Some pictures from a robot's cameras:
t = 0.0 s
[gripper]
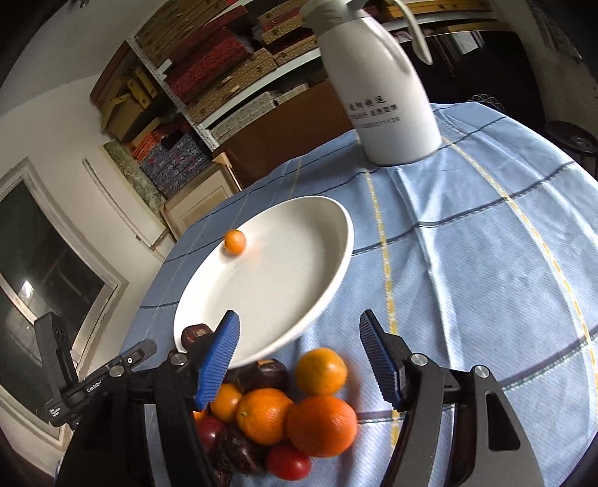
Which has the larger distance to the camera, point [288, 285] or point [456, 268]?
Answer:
point [288, 285]
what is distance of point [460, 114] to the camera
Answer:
approx. 30.2 cm
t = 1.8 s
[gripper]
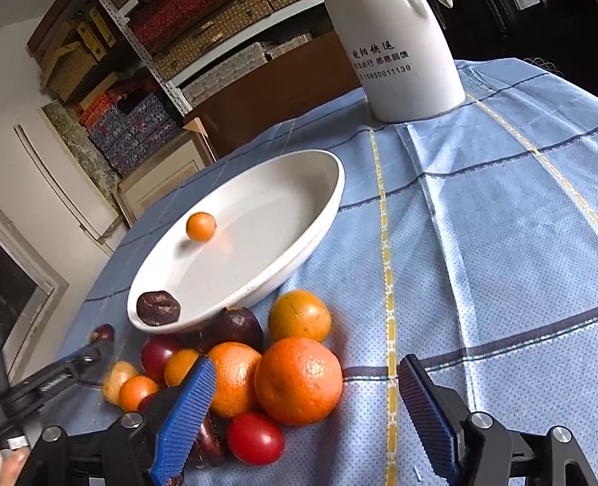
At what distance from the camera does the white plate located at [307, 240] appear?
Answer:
approx. 19.8 cm
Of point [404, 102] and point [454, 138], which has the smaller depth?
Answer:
point [454, 138]
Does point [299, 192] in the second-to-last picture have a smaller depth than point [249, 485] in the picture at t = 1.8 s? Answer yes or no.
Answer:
no
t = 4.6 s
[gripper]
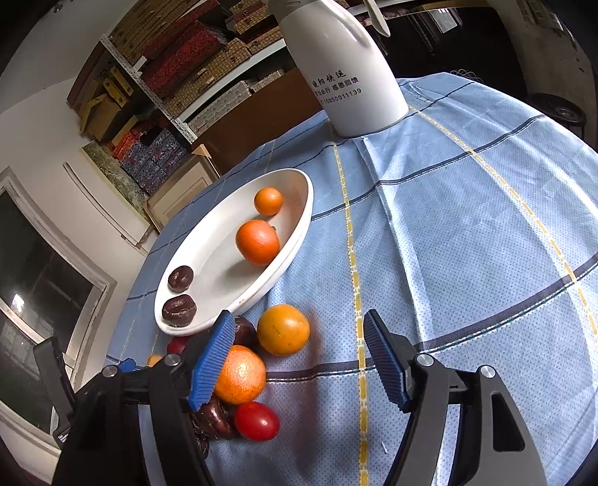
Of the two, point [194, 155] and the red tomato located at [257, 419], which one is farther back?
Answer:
point [194, 155]
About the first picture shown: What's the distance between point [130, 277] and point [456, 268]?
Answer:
approx. 153.6 cm
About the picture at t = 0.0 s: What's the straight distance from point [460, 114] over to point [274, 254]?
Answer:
approx. 43.7 cm
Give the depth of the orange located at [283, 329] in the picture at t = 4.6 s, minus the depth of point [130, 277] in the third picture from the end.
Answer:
-98.6 cm
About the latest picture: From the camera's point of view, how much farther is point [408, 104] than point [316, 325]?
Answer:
approx. 16.6 cm
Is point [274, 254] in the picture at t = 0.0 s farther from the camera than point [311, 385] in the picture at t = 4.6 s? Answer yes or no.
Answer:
yes
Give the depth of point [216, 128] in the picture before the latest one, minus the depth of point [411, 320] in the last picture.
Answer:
109.8 cm
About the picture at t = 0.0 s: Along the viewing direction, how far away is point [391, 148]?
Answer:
approx. 30.2 cm
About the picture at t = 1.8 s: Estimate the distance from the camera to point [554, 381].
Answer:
approx. 8.9 cm
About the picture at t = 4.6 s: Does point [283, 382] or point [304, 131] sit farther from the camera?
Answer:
point [304, 131]
